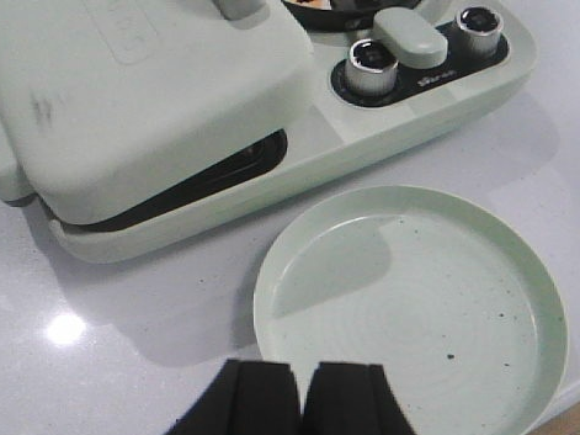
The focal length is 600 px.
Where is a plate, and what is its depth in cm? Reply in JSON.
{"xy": [409, 280], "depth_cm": 38.5}
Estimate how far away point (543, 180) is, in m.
0.439
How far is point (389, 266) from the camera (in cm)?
39.0
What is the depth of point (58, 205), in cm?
30.6
